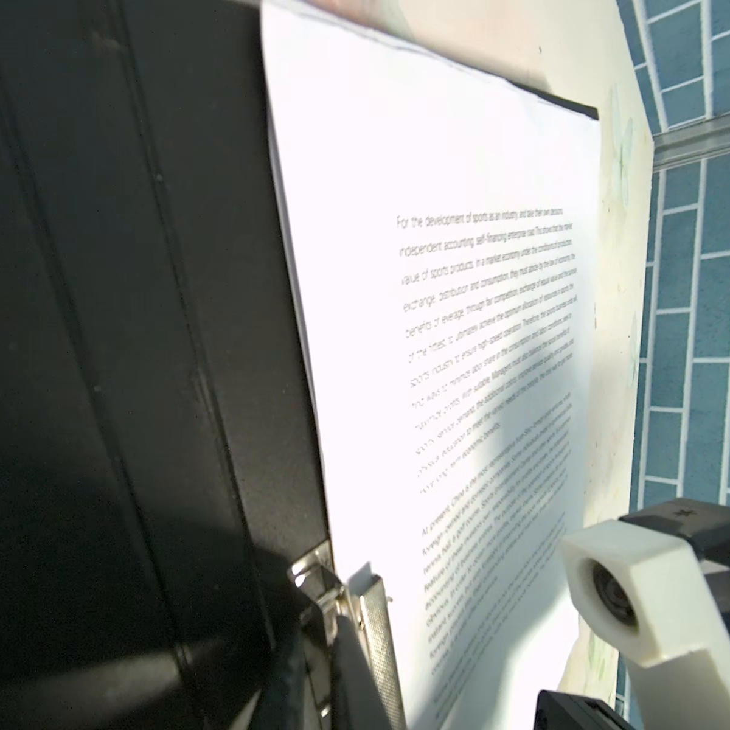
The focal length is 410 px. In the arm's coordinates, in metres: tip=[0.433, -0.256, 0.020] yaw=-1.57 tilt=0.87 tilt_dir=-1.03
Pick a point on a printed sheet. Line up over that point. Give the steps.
Printed sheet: pixel (440, 190)
Going straight down, the gripper lands at: (294, 622)
Error right in the picture ≈ 0.059 m
Error up in the picture ≈ 0.110 m
Picture right, in the arm's axes = (cos(yaw), sin(yaw)) = (cos(-1.57), sin(-1.57)) = (0.001, -1.000)
Picture up, in the arm's axes = (-sin(yaw), cos(yaw)) = (1.000, 0.001)
Move = error right * picture right + error up * picture up = 0.059 * (0.001, -1.000) + 0.110 * (1.000, 0.001) = (0.110, -0.059) m
Goal = tip + move = (0.433, -0.256) + (0.110, -0.059) = (0.543, -0.315) m
Distance to move = sqrt(0.110^2 + (-0.059)^2) = 0.125 m
Lined up before the move (within 0.02 m)? 0.125 >= 0.02, so no
